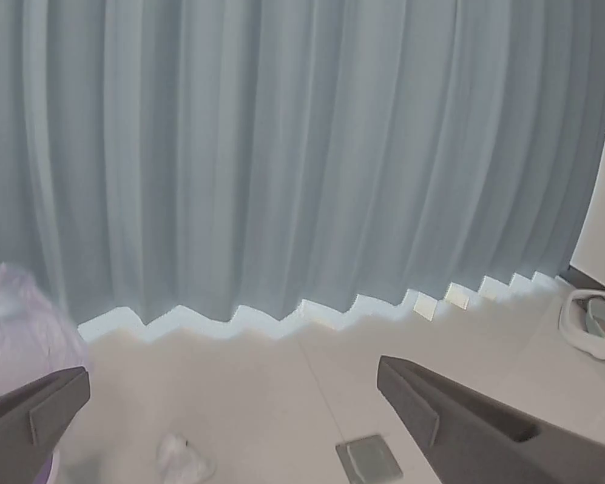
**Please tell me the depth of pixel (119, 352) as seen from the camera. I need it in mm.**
731 millimeters.

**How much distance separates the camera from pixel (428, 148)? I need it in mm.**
877 millimeters.

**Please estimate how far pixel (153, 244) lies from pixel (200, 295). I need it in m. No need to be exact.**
0.22 meters.

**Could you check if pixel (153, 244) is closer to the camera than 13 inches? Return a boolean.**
False

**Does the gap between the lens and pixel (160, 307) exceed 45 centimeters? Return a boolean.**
True

